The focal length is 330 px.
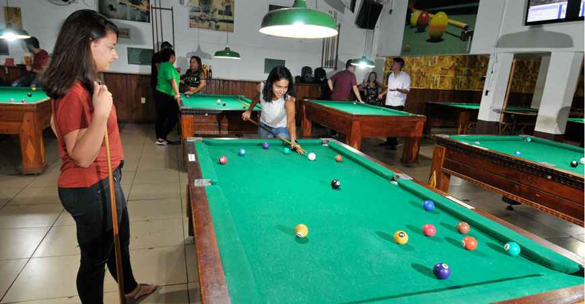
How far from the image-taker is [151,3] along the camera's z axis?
703 centimetres

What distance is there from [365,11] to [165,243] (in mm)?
7920

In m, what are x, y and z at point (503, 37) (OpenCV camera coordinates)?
(3.55, -1.94, 5.56)

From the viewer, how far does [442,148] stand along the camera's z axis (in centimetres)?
320

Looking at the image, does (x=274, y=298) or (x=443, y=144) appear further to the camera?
(x=443, y=144)

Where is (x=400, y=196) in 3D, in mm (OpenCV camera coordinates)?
(578, 240, 1770)

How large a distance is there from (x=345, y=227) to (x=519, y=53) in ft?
18.4

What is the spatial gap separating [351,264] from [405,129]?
3857 mm

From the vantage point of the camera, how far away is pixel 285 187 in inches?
72.0

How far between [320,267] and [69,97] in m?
1.05

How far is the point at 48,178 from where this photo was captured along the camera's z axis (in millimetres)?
3664

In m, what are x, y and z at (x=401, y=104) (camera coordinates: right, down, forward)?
(2.16, -0.94, 6.52)

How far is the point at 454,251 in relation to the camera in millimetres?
1240

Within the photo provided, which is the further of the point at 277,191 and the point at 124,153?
the point at 124,153

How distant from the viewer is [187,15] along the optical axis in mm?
7281

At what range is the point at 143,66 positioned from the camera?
724 centimetres

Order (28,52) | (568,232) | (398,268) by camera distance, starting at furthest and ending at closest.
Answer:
(28,52), (568,232), (398,268)

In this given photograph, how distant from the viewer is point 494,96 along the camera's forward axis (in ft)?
18.9

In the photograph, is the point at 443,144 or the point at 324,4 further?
the point at 324,4

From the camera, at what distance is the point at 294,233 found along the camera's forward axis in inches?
50.7

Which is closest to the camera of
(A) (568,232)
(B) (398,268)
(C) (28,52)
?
(B) (398,268)

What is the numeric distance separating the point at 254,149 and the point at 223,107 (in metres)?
1.99

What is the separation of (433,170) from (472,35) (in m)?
4.27
